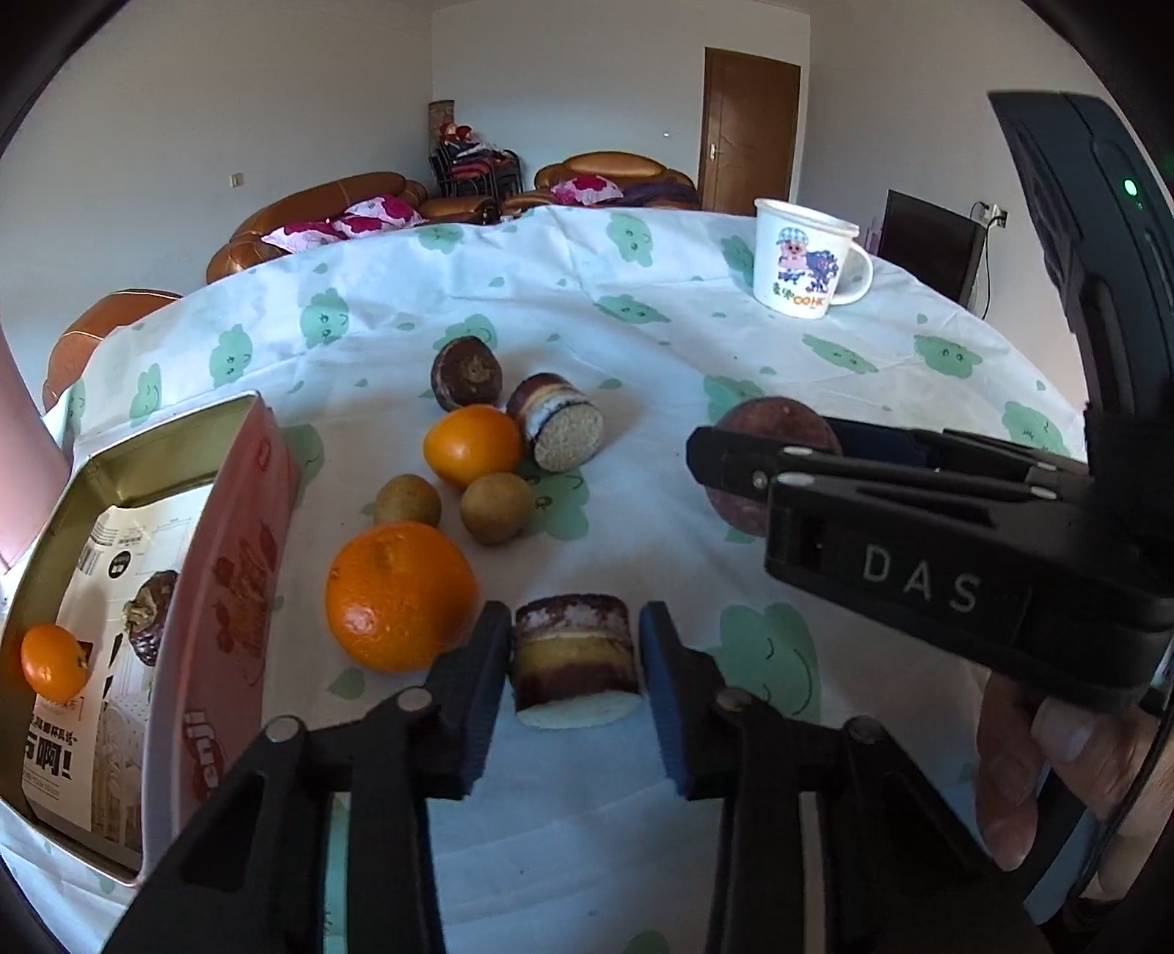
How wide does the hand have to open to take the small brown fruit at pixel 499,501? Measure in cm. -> about 2.6 cm
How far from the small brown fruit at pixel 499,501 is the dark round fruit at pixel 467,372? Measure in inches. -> about 3.6 in
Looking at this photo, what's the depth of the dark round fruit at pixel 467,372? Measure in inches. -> about 8.3 in
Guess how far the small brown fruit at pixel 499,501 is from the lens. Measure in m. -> about 0.155 m
